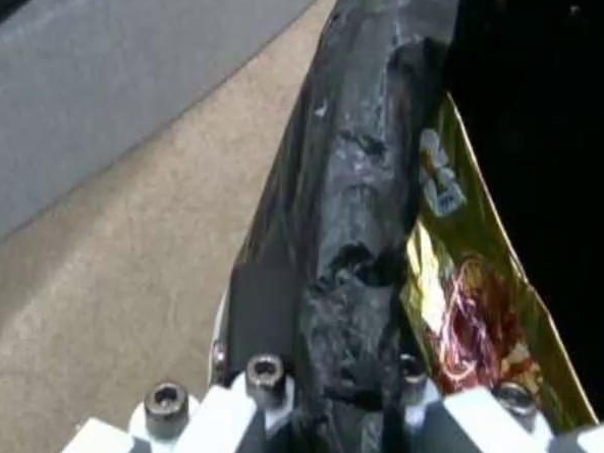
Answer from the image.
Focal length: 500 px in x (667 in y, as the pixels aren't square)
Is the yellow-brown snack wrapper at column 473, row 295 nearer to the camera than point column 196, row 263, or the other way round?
the yellow-brown snack wrapper at column 473, row 295
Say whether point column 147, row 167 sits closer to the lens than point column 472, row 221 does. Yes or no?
no
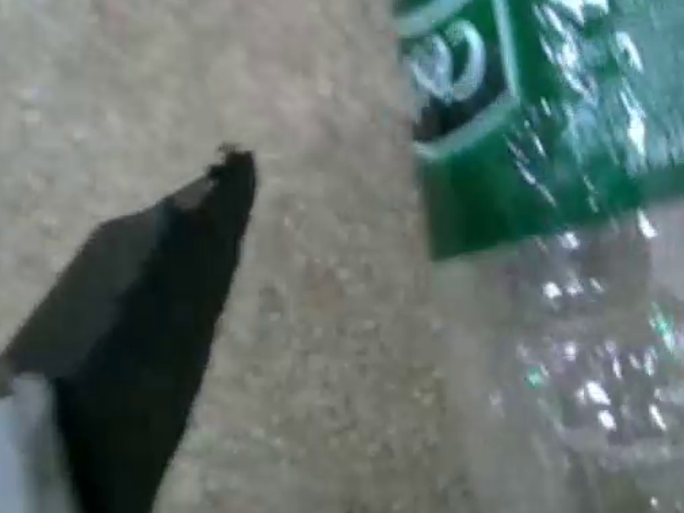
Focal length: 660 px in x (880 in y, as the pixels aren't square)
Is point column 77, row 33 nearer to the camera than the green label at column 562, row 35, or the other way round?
the green label at column 562, row 35
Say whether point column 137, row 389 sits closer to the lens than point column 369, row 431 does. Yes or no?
yes
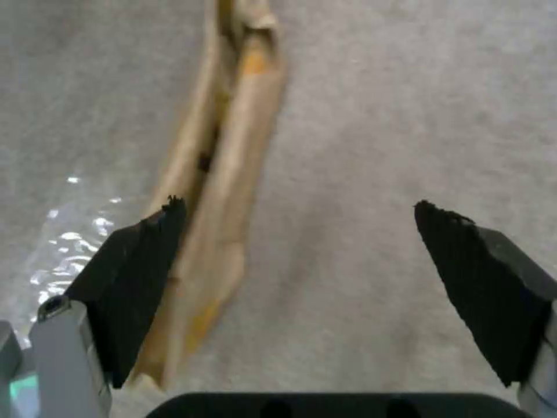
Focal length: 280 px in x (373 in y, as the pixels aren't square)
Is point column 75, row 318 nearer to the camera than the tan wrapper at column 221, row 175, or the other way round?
point column 75, row 318
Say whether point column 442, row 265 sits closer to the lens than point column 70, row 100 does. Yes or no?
yes
